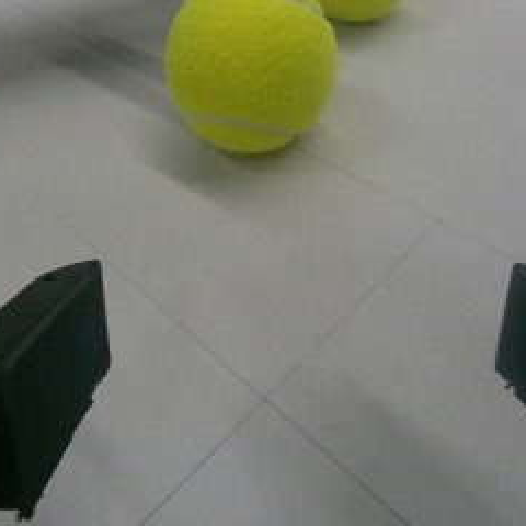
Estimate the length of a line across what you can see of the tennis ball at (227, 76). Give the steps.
Physical size ≈ 6.3 cm
Endpoints: (167, 76), (336, 76)
Apparent size = 336 − 167 = 169 px
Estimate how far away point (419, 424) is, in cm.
12.8
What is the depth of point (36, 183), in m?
0.202
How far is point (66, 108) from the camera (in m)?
0.238
